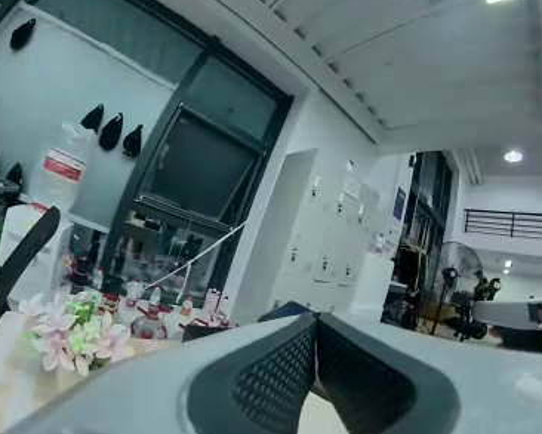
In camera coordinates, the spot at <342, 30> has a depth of 144.8 cm.
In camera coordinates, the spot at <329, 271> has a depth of 166.5 cm.
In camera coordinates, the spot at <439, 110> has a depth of 176.8 cm.
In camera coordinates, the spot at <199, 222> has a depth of 184.7 cm.
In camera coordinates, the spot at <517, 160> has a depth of 374.2 cm.
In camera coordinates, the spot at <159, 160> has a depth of 180.8 cm.
